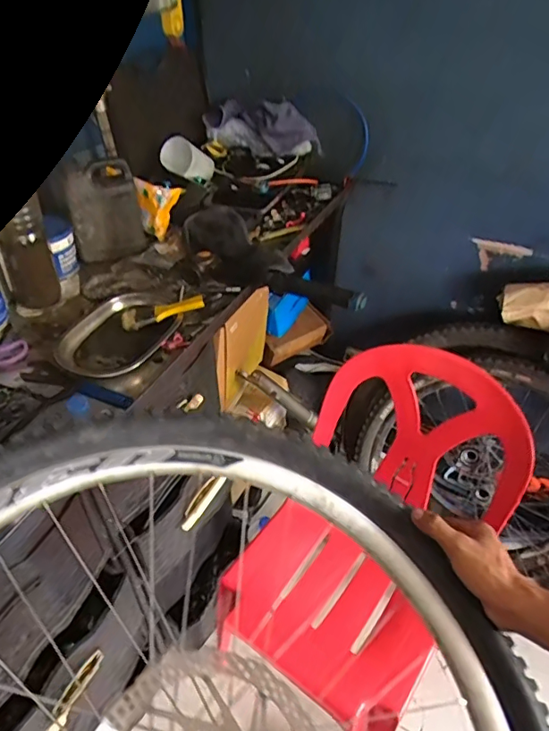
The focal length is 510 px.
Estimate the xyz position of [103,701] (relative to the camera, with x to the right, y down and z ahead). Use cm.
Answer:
(-31.6, 61.9, 93.8)

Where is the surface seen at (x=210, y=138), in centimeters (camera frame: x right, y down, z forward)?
(-15.3, -54.2, 121.8)

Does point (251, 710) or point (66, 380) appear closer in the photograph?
point (66, 380)

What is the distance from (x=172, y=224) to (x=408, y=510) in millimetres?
778

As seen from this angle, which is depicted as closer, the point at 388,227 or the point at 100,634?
the point at 100,634

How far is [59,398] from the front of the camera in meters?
0.722

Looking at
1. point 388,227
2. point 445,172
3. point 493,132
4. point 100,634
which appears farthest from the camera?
point 388,227

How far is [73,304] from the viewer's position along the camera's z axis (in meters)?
0.903

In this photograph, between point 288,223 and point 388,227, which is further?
point 388,227

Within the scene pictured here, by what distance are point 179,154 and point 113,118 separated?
0.159 m

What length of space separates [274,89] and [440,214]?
501mm

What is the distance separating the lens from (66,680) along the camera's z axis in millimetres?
760

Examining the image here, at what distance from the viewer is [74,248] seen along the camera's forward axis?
3.130 ft

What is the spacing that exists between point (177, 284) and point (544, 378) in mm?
838

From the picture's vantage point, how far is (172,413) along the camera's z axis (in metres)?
0.572

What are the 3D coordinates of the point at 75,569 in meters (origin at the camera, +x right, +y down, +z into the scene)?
(-0.288, 0.295, 0.736)

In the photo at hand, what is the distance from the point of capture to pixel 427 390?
1.295 meters

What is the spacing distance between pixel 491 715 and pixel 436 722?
0.814 m

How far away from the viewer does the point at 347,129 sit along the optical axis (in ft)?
3.858

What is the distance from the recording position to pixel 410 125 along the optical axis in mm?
1020

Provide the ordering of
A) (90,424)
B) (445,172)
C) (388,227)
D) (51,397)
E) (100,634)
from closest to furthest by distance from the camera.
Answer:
(90,424), (51,397), (100,634), (445,172), (388,227)

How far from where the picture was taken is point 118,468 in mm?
528

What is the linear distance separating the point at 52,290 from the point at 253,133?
622 millimetres
